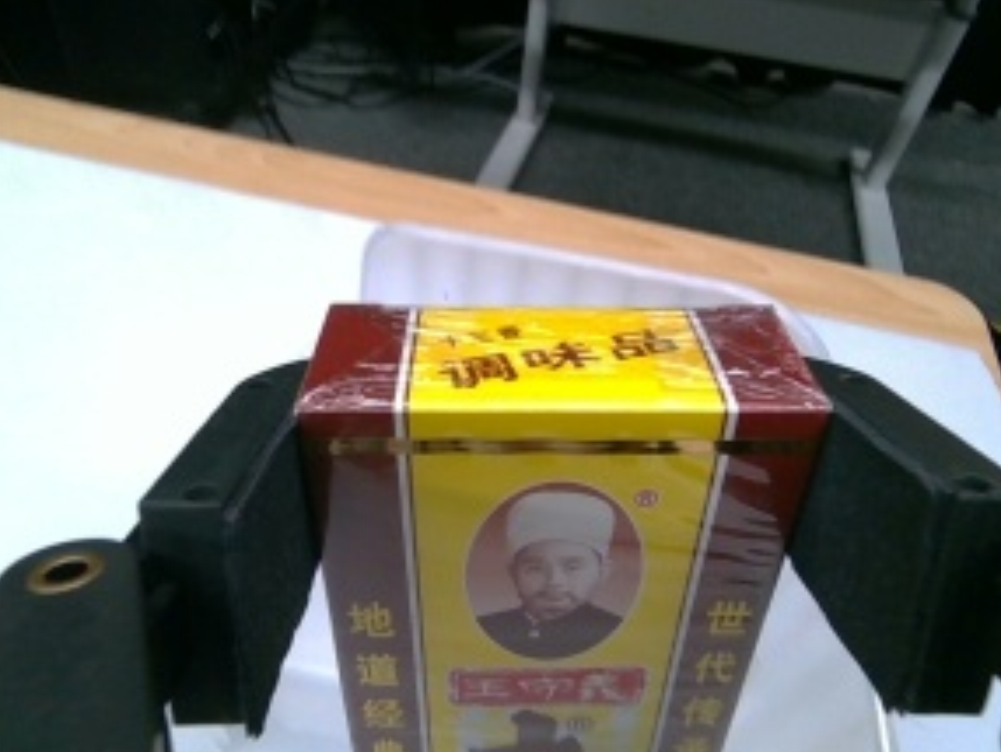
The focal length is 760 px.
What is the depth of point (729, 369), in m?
0.089
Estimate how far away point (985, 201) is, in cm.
173.8
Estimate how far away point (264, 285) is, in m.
0.331
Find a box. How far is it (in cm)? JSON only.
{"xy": [561, 452], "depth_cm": 8.4}
